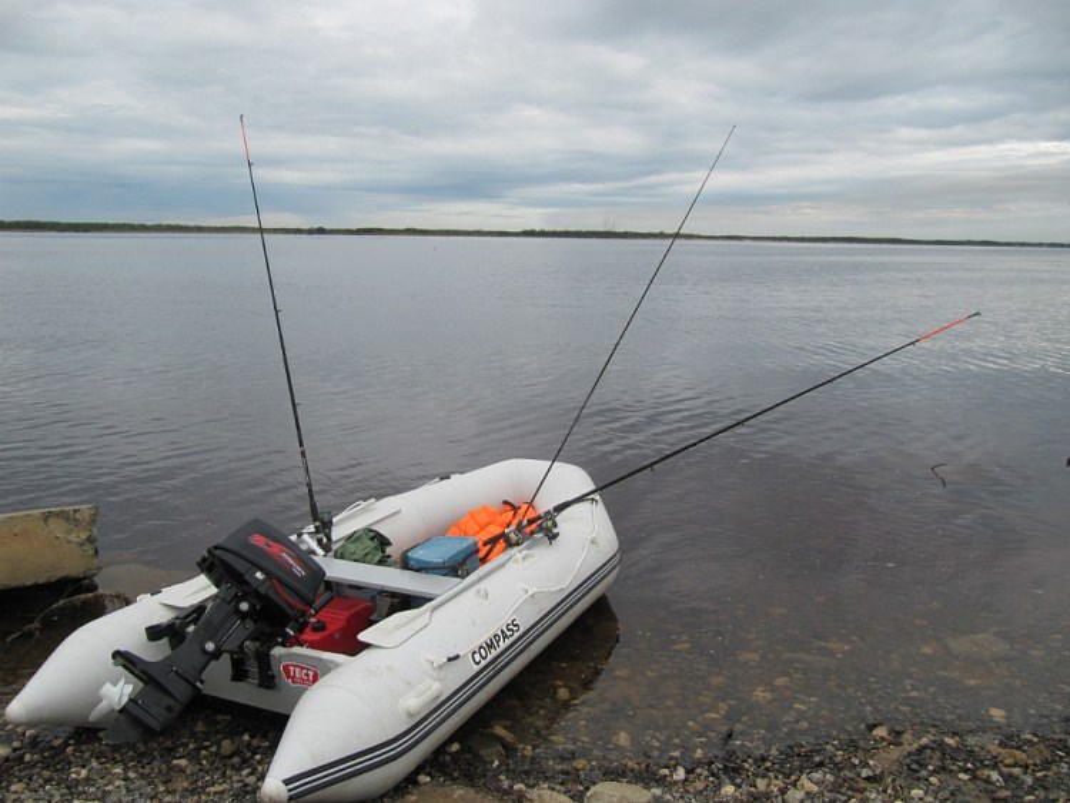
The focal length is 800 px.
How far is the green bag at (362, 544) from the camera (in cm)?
535.2
